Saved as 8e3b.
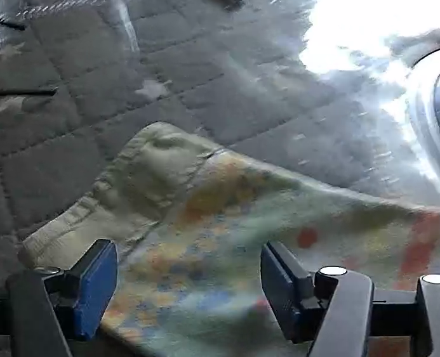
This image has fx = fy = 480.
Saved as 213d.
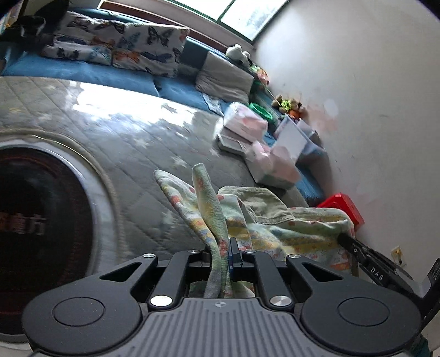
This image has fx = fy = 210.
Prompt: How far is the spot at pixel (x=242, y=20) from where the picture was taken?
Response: approximately 201.2 cm

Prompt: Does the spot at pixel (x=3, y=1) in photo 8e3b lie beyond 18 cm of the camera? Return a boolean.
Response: true

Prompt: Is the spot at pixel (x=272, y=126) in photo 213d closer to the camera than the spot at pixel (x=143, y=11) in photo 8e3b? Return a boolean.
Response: false

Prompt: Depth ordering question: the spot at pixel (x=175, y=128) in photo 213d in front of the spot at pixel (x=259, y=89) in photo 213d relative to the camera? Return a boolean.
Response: true

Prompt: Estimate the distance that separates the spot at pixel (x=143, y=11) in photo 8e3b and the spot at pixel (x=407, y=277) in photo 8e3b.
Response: approximately 27.9 cm

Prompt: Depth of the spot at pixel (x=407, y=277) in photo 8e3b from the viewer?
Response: approximately 17.6 cm

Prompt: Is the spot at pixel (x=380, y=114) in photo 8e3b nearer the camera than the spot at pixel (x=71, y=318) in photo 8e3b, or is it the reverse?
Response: the spot at pixel (x=71, y=318) in photo 8e3b

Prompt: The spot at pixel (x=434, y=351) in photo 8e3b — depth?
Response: approximately 7.0 cm

